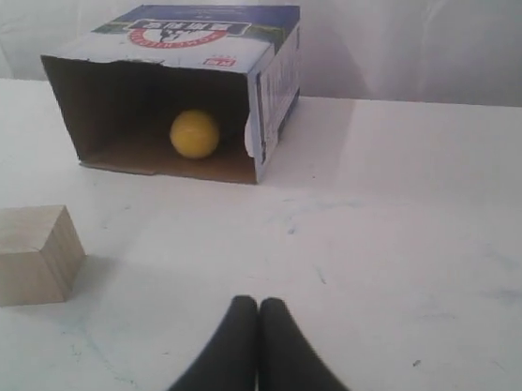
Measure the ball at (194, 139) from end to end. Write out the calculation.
True size ~ 6.0 cm
Edges: (194, 110), (194, 158)
Size in pixels = 158 - 110 = 48 px
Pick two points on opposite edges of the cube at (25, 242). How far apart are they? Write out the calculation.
True size ~ 8.5 cm
Edges: (23, 207), (30, 303)
Size in pixels = sqrt((30 - 23)**2 + (303 - 207)**2) = 96 px
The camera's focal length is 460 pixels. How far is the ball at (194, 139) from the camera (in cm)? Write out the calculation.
Distance = focal length * true size / size in pixels = 460 * 6.0 / 48 = 57.5 cm
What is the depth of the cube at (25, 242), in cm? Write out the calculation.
Distance = focal length * true size / size in pixels = 460 * 8.5 / 96 = 40.7 cm
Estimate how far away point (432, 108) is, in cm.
65.2
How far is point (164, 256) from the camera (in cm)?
44.8
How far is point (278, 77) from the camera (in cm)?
56.2
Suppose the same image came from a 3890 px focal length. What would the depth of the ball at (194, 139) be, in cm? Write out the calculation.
Distance = focal length * true size / size in pixels = 3890 * 6.0 / 48 = 486.2 cm
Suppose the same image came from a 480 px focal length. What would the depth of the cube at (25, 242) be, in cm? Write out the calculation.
Distance = focal length * true size / size in pixels = 480 * 8.5 / 96 = 42.5 cm
